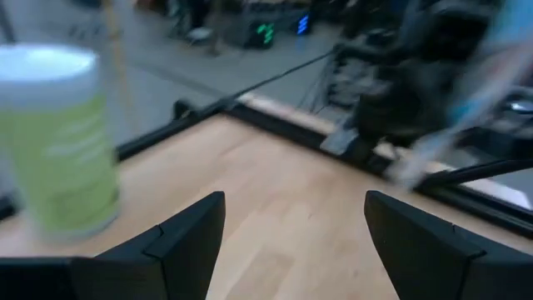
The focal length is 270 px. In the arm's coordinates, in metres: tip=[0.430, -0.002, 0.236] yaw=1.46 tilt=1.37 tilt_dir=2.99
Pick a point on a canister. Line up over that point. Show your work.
Canister: at (54, 142)
Where the gripper would land: below the picture
Offset right in the picture ≈ -0.206 m
Offset up in the picture ≈ 0.146 m
Picture right, in the arm's axes = (cos(yaw), sin(yaw)) = (cos(1.46), sin(1.46)) = (0.111, 0.994)
Picture up, in the arm's axes = (-sin(yaw), cos(yaw)) = (-0.994, 0.111)
Move = offset right × picture right + offset up × picture up = -0.206 × (0.111, 0.994) + 0.146 × (-0.994, 0.111) = (-0.168, -0.189) m
New position = tip + move = (0.430, -0.002) + (-0.168, -0.189) = (0.262, -0.191) m
Length of the move = √((-0.168)² + (-0.189)²) = 0.253 m
Already lined up (within 0.02 m)? 0.253 ≥ 0.02, so no
